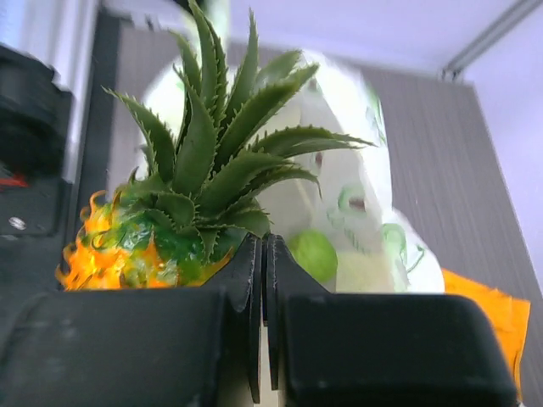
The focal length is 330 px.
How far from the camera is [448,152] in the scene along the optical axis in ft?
2.031

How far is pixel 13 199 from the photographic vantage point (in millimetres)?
376

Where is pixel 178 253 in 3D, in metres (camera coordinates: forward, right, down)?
(0.131, -0.037, 0.020)

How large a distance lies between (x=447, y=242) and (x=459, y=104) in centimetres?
30.9

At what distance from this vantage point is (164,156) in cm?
13.3

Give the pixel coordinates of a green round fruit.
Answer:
(315, 254)

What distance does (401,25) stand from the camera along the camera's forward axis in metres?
0.638

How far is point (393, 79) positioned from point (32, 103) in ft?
1.923

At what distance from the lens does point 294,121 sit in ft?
0.571

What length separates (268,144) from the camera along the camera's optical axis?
0.134m

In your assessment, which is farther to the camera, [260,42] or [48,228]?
[260,42]

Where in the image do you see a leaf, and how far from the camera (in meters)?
(250, 221), 0.137 meters

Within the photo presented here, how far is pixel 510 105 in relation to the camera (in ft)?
2.105

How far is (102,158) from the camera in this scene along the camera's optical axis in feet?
1.439

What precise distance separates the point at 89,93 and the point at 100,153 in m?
0.091

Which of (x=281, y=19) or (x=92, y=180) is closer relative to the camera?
(x=92, y=180)

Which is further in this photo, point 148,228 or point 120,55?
point 120,55

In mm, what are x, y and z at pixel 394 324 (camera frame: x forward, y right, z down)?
(32, 12, 12)

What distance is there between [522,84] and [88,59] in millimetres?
750
